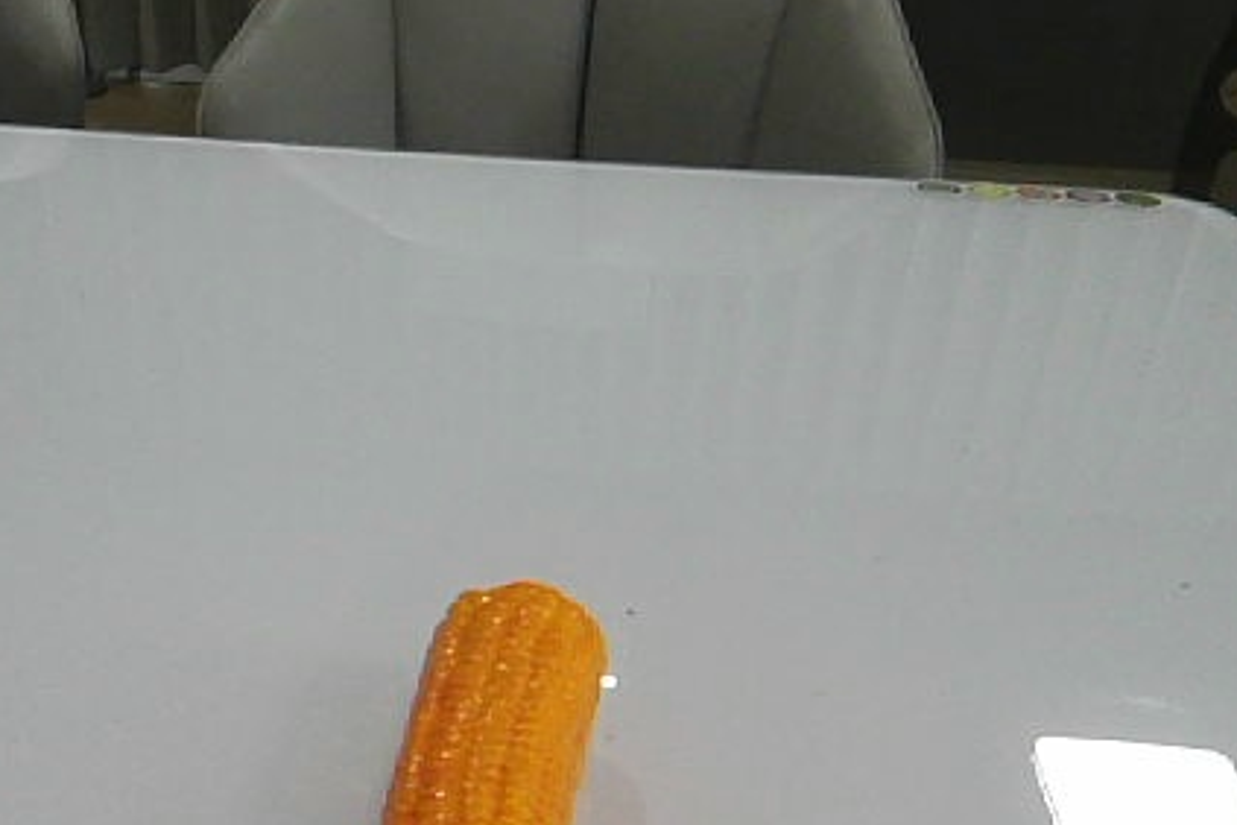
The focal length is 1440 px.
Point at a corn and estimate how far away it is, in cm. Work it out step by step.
Location: (498, 721)
Edge pixels: (399, 756), (578, 799)
Apparent size = sqrt((578 - 399)^2 + (799 - 756)^2) = 184 px
True size: about 4.2 cm
Distance from the camera = focal length * true size / apparent size = 1440 * 4.2 / 184 = 32.9 cm
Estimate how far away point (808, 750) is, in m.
0.39
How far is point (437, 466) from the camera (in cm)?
52.6
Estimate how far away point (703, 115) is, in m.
0.98
